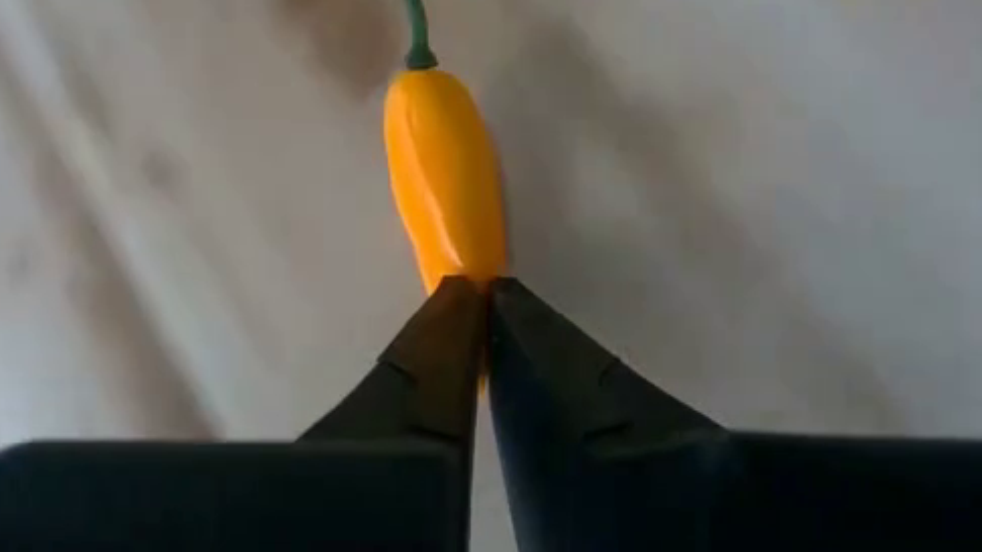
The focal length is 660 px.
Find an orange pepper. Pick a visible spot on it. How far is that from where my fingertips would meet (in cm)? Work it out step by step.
Where the fingertips would meet: pixel (485, 312), depth ≈ 11.0 cm
Orange pepper: pixel (445, 182), depth ≈ 10.4 cm
Forward = object depth - fingertip depth = 10.4 - 11.0 = -0.6 cm
Right of the fingertips ≈ -0.7 cm
Down from the fingertips ≈ -2.1 cm
Total distance = sqrt(forward^2 + right^2 + down^2) = sqrt((-0.6)^2 + (-0.7)^2 + (-2.1)^2) = 2.3 cm
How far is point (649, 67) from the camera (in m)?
0.114
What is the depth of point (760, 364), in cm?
10.3
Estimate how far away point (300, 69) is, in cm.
12.9
